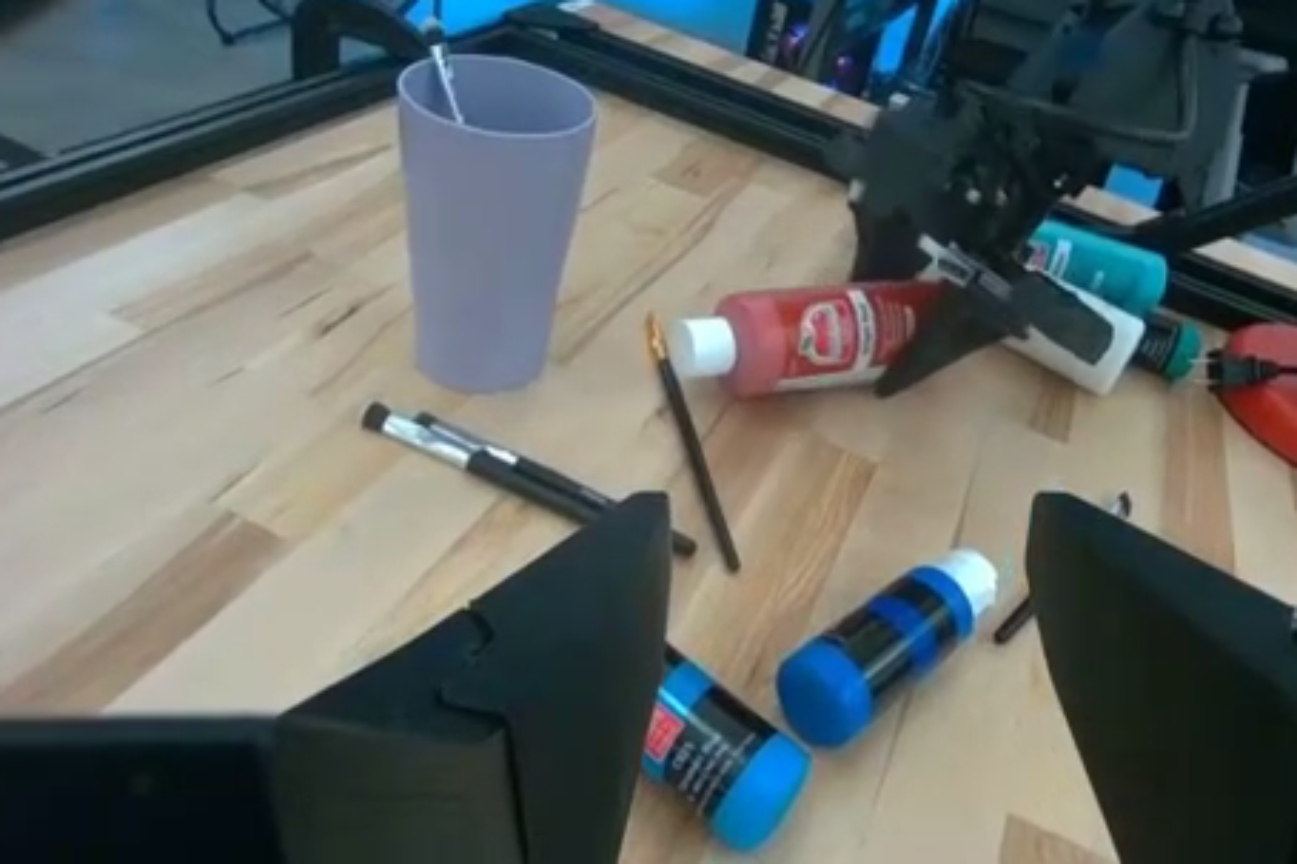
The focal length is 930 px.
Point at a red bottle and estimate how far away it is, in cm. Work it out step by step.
Pixel: (813, 337)
Edge pixels: (801, 288), (809, 390)
Apparent size = √((809 − 801)² + (390 − 288)²) = 102 px
Physical size ≈ 4.8 cm
Depth = focal length × physical size / apparent size = 930 × 4.8 / 102 = 43.8 cm
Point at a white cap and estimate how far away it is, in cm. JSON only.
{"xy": [705, 352], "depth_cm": 41.2}
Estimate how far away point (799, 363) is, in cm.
42.8
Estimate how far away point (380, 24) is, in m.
0.63
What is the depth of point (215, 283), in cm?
43.1
